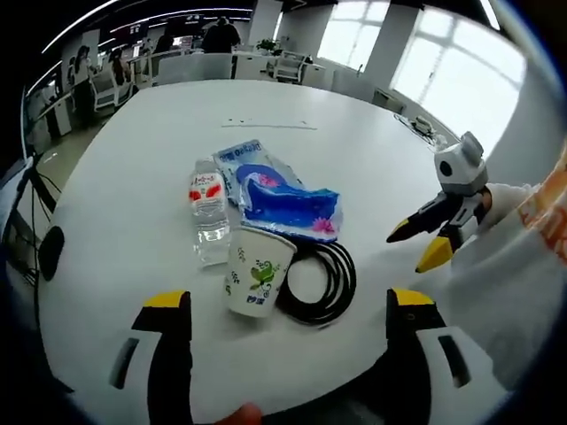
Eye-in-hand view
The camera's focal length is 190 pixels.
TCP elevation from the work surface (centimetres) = 10.3
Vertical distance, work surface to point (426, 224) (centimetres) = 9.0
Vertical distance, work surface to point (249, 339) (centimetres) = 0.0
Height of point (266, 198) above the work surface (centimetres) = 4.1
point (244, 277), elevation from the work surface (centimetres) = 6.2
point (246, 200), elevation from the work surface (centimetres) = 3.8
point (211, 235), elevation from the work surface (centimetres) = 3.8
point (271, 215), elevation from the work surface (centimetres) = 2.9
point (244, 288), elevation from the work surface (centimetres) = 5.9
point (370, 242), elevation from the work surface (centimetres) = 0.0
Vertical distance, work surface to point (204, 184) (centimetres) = 5.6
